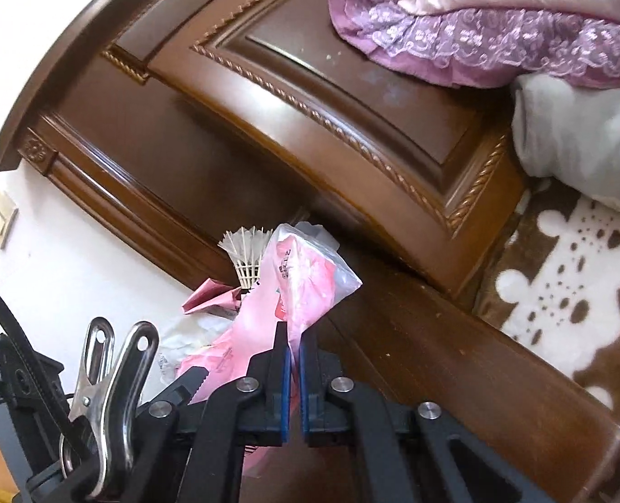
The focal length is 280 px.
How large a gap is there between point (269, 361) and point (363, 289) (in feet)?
0.50

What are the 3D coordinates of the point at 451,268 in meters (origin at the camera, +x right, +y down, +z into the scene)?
(0.106, 0.012, 0.192)

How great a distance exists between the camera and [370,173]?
0.639ft

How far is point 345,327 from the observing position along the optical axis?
0.22 metres

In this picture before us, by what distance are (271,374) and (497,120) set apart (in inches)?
10.04

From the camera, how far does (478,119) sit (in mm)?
189

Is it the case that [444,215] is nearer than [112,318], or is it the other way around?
[444,215]

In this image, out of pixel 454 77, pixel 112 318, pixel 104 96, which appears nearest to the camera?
pixel 454 77

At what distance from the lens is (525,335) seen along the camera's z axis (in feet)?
0.50

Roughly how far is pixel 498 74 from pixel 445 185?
0.345 ft

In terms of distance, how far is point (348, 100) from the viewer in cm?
19.4

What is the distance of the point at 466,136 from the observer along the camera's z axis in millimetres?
191

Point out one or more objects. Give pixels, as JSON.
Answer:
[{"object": "bag", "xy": [297, 283]}, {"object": "brown-and-white patterned blanket", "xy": [578, 288]}]

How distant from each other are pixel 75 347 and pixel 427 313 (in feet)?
1.71

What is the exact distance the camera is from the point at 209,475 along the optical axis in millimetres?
42

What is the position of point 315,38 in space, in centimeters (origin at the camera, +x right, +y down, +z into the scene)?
(0.7, -18.2, 19.2)

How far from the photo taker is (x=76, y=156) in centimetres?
24.4

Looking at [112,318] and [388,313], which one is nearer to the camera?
[388,313]
